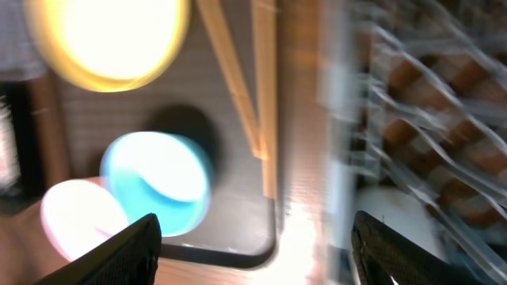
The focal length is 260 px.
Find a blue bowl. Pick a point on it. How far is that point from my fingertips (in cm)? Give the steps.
Where the fingertips would meet: pixel (250, 235), depth ≈ 9.5 cm
Blue bowl: pixel (154, 194), depth ≈ 32.2 cm
Ahead = object depth - fingertip depth = 32.2 - 9.5 = 22.7 cm
Right of the fingertips ≈ -12.1 cm
Down from the fingertips ≈ 3.2 cm
Straight-line distance = √(ahead² + right² + down²) = √(22.7² + (-12.1)² + 3.2²) = 25.9 cm
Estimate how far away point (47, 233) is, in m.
0.400
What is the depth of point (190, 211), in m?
0.291
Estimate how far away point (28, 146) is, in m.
0.360
